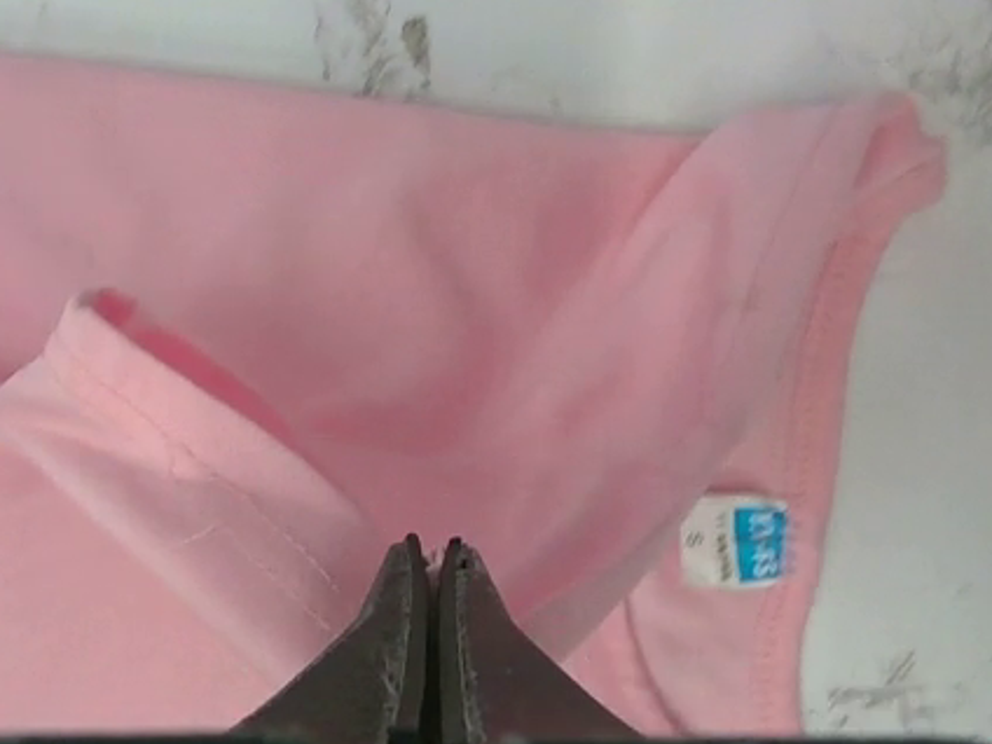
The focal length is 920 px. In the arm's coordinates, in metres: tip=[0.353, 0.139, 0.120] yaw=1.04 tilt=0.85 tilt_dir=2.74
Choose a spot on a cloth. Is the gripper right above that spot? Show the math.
Cloth: at (356, 321)
Where the gripper would land: (496, 507)
Error right in the picture ≈ -0.039 m
Error up in the picture ≈ 0.051 m
Picture right, in the arm's axes = (cos(yaw), sin(yaw)) = (cos(1.04), sin(1.04)) = (0.506, 0.862)
Picture up, in the arm's axes = (-sin(yaw), cos(yaw)) = (-0.862, 0.506)
Move = error right * picture right + error up * picture up = -0.039 * (0.506, 0.862) + 0.051 * (-0.862, 0.506) = (-0.064, -0.008) m
Target = tip + move = (0.353, 0.139) + (-0.064, -0.008) = (0.289, 0.131) m
Length of the move = sqrt((-0.064)^2 + (-0.008)^2) = 0.064 m
Lined up (within 0.02 m)? 0.064 >= 0.02, so no
